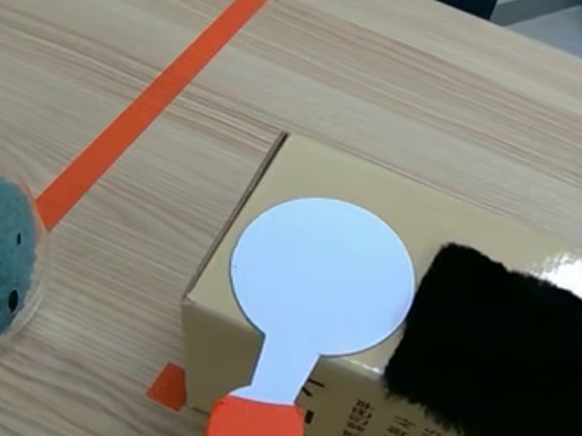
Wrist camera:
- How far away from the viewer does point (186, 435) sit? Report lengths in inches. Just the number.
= 13.4
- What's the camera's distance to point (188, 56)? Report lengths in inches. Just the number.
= 19.6
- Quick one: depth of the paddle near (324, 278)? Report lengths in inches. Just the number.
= 10.6
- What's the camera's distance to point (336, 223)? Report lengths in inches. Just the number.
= 11.1
